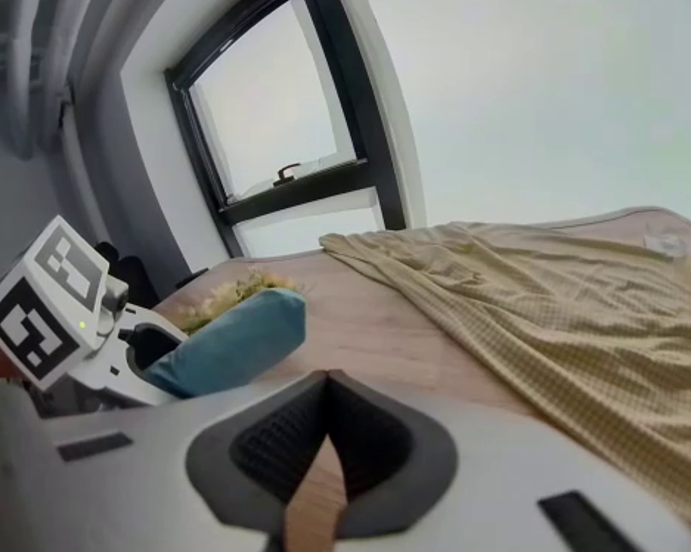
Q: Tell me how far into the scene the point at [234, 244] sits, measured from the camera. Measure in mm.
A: 1150 mm
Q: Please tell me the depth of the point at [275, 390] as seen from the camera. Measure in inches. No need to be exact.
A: 3 in
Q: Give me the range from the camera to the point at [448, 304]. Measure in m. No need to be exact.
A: 0.25 m
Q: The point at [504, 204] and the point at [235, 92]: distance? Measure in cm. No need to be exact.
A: 123 cm
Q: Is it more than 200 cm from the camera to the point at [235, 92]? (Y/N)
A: N
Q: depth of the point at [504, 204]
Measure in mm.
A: 680 mm
